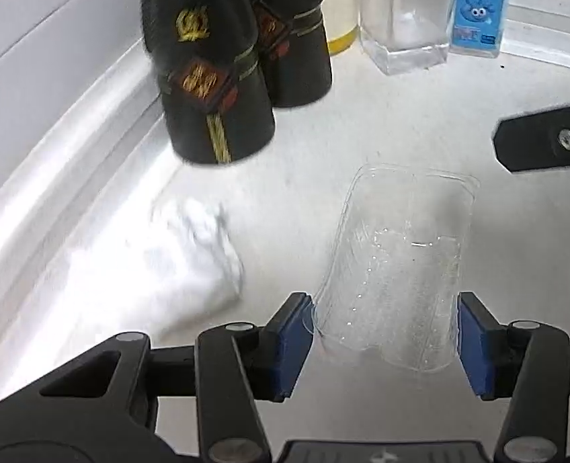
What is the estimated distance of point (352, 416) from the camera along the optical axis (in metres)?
0.177

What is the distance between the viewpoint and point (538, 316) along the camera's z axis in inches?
7.36

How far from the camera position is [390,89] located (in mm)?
287

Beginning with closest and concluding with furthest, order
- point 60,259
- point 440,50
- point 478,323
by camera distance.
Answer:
point 478,323 → point 60,259 → point 440,50

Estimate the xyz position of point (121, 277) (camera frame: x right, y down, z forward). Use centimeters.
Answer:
(-6.8, 2.0, 19.8)

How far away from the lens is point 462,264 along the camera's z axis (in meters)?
0.208

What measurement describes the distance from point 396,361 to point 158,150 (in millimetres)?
171

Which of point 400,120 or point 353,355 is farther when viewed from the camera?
point 400,120

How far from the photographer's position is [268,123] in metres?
0.262

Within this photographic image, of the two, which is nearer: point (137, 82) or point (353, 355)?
point (353, 355)

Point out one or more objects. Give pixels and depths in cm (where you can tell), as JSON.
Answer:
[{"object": "desk", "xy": [554, 270], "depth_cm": 19.9}, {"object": "clear plastic tray", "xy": [396, 263]}]

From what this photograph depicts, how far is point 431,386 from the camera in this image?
0.586 feet

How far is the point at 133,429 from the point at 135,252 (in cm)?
13.6

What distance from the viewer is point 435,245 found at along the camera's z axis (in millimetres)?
217

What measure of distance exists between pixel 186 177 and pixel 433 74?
0.165 meters

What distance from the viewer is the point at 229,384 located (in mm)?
80

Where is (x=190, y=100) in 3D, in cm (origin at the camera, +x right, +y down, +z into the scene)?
(-4.7, -6.2, 23.2)

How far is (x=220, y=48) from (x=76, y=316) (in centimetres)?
13.9
